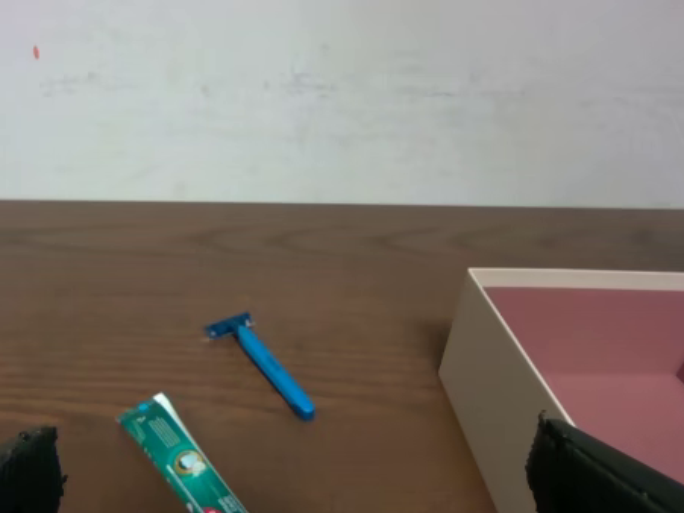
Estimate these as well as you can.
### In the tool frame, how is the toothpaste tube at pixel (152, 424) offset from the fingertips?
Left 8.0 cm; down 14.1 cm; forward 15.7 cm

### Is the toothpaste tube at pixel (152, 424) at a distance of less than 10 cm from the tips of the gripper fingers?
No

